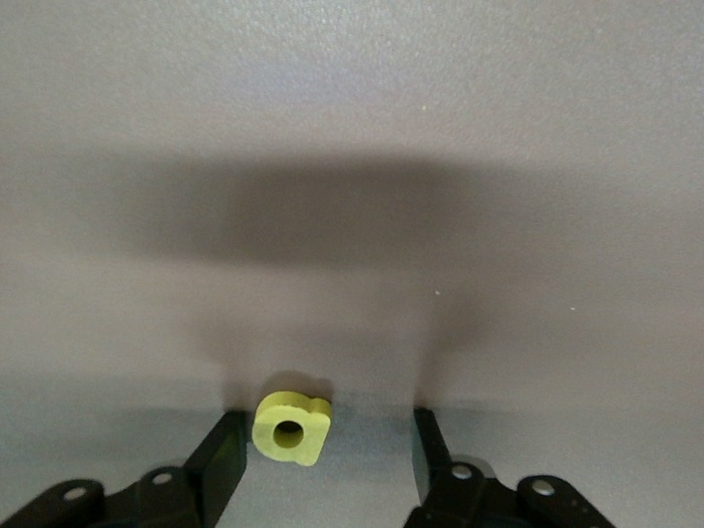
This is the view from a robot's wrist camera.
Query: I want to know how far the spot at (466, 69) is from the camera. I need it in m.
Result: 0.112 m
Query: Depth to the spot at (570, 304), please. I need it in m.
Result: 0.138 m
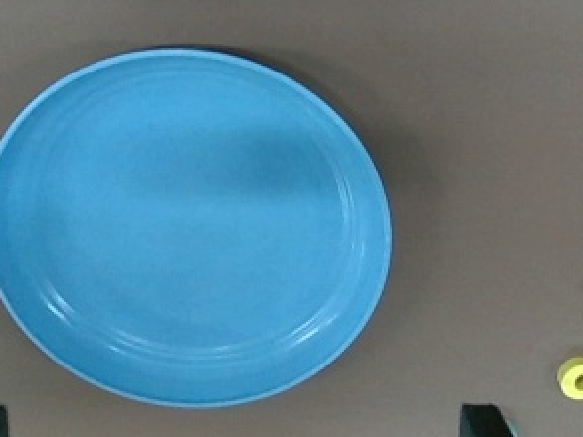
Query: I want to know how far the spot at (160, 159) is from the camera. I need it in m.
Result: 0.380 m
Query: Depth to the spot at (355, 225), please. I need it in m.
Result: 0.391 m
